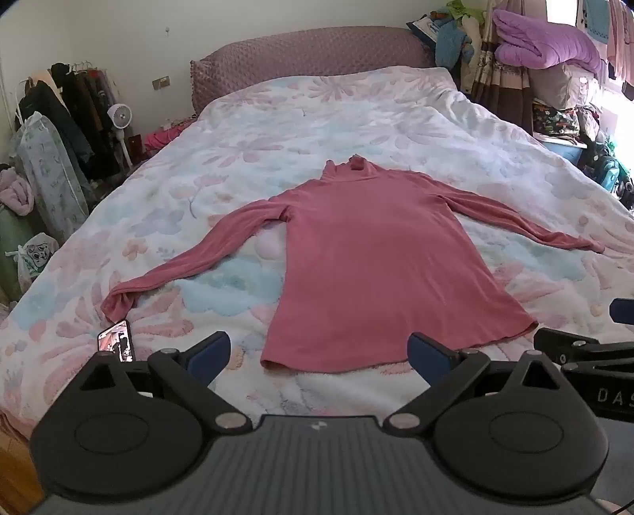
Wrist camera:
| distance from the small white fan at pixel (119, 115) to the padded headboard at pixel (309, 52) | 1.7 m |
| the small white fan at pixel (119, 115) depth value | 1.9 m |
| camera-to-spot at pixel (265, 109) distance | 1.6 m |
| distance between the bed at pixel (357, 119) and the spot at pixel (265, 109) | 0.7 m |
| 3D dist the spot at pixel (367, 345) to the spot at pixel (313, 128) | 1.0 m |
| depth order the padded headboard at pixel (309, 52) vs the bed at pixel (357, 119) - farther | the padded headboard |
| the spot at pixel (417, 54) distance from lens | 1.7 m |
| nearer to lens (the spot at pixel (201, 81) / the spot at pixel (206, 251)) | the spot at pixel (206, 251) |
